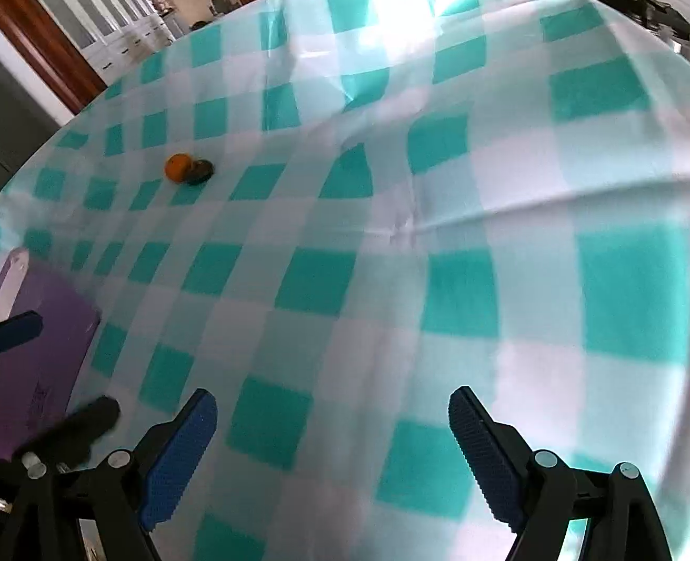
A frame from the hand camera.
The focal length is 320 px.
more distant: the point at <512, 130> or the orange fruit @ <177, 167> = The orange fruit @ <177, 167>
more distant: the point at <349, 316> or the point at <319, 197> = The point at <319, 197>
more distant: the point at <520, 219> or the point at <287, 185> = The point at <287, 185>
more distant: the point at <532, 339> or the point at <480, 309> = The point at <480, 309>
